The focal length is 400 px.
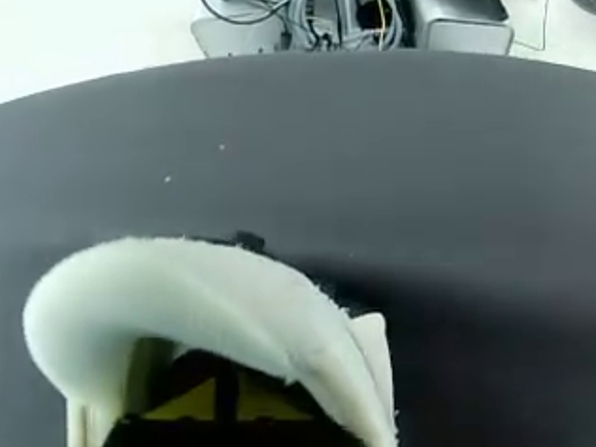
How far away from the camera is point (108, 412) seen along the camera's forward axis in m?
0.076

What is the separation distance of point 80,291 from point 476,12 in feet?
3.119

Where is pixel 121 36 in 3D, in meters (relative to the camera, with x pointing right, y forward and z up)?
(-0.669, 1.351, 0.762)

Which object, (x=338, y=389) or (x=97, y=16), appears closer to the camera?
(x=338, y=389)

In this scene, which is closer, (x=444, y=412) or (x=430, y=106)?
(x=444, y=412)

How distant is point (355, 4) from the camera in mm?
921

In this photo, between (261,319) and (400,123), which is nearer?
(261,319)

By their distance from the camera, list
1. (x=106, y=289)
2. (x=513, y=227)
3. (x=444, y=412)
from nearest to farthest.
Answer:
(x=106, y=289) < (x=444, y=412) < (x=513, y=227)

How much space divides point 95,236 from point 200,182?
0.063 m

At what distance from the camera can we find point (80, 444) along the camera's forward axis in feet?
0.243

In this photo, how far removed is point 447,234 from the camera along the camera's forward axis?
6.43 inches

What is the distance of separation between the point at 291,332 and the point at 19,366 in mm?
186

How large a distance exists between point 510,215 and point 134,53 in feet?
4.820

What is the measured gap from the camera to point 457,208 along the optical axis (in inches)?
6.56

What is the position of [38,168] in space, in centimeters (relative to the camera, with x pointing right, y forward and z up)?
(-15.9, 20.8, 3.6)

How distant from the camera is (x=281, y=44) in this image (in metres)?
0.905

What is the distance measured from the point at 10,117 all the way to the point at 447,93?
0.293 metres

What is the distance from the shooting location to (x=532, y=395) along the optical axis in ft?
0.441

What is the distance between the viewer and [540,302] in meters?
0.147

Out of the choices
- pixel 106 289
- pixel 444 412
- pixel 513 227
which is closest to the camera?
pixel 106 289

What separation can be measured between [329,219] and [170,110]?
108 millimetres

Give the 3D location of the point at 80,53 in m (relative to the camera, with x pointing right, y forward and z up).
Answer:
(-0.869, 1.364, 0.727)

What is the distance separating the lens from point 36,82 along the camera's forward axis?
1.361 m
